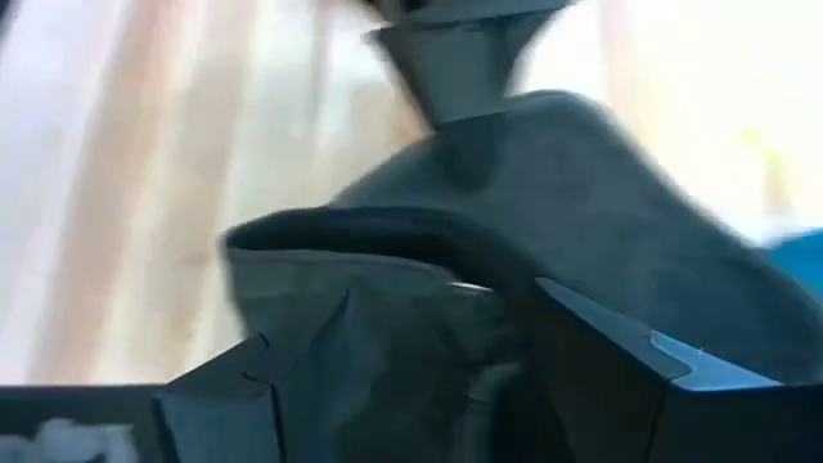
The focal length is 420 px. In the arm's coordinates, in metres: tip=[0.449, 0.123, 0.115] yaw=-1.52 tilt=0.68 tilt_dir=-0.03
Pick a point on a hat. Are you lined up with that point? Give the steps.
Hat: at (412, 309)
Where the gripper would land if lowered vertically: (427, 325)
Error right in the image ~ -0.006 m
Error up in the image ~ 0.005 m
Image right, in the arm's axes = (cos(yaw), sin(yaw)) = (cos(-1.52), sin(-1.52)) = (0.051, -0.999)
Image up, in the arm's axes = (-sin(yaw), cos(yaw)) = (0.999, 0.051)
Move = error right * image right + error up * image up = -0.006 * (0.051, -0.999) + 0.005 * (0.999, 0.051) = (0.005, 0.006) m
New position = tip + move = (0.449, 0.123) + (0.005, 0.006) = (0.454, 0.129) m
Distance to move = sqrt(0.005**2 + 0.006**2) = 0.008 m
Lined up (within 0.02 m)? 0.008 < 0.02, so yes
